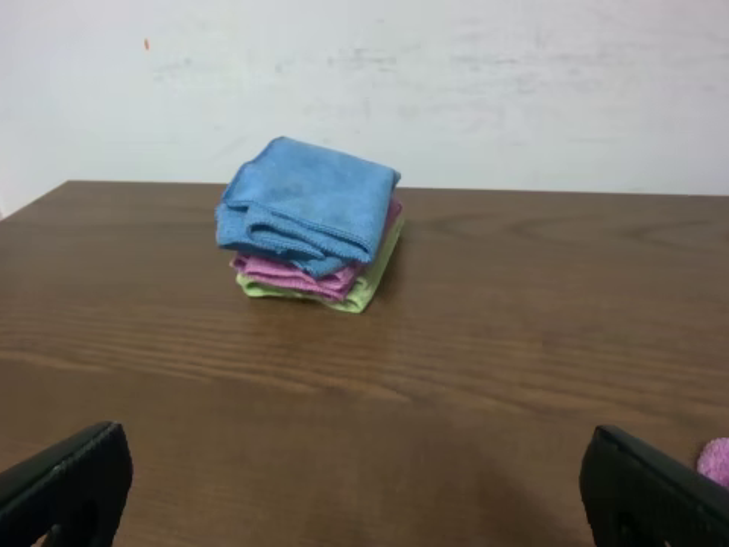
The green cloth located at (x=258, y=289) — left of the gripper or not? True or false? true
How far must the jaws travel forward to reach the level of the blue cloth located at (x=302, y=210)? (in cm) About 28.9 cm, forward only.
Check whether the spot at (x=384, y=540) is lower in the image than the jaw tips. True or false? True.
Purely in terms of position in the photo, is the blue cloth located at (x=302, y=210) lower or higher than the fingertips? In the photo, the blue cloth located at (x=302, y=210) appears higher than the fingertips.
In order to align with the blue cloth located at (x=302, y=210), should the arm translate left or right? I'm going with left.
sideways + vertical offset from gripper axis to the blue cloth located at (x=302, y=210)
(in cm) The sideways and vertical offset from the gripper's axis to the blue cloth located at (x=302, y=210) is 3.7 cm left and 5.0 cm down.
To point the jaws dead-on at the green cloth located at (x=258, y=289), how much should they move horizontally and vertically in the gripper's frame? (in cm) Move the gripper 8.0 cm left and 12.7 cm down.
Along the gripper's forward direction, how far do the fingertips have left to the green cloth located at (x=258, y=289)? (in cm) 30.6 cm forward.
